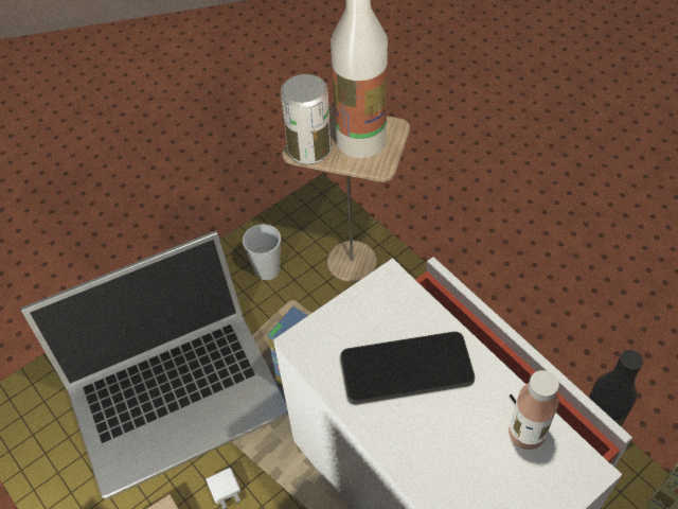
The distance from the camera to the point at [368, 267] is 1.47m.
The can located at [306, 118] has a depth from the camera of 1.12m.
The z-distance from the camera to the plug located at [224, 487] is 1.23m.
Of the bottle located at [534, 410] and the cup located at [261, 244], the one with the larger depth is the cup.
